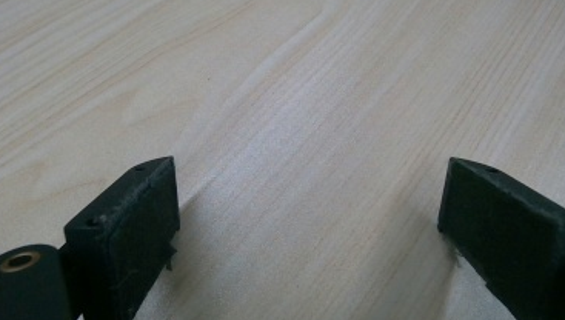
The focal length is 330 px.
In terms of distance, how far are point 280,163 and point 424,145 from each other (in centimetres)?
5.1

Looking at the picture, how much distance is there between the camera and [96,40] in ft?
0.453

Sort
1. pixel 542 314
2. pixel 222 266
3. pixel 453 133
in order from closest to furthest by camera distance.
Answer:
1. pixel 542 314
2. pixel 222 266
3. pixel 453 133

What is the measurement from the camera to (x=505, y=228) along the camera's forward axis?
7.1 cm

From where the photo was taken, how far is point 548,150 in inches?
4.63

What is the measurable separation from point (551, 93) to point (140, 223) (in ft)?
0.501

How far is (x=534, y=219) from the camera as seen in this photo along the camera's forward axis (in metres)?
0.064

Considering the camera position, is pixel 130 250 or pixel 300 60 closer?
pixel 130 250

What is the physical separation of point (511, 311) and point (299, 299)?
0.050 metres

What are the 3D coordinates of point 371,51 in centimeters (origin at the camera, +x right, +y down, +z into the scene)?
(3.7, -4.5, 13.8)

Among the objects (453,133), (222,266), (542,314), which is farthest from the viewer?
(453,133)

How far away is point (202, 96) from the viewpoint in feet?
0.412

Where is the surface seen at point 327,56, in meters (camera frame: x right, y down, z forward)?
(0.018, -0.043, 0.136)

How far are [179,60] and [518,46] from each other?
0.467 ft

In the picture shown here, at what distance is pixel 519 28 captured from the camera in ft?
0.479

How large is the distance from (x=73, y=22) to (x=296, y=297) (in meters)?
0.146

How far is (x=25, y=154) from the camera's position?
0.113 meters

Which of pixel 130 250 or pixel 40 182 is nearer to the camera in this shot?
pixel 130 250

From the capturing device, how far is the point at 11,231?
0.101 m

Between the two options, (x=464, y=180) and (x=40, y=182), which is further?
(x=40, y=182)

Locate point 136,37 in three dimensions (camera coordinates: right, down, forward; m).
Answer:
(-0.062, -0.052, 0.139)

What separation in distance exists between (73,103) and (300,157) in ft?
0.288

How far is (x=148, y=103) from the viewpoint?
124 millimetres
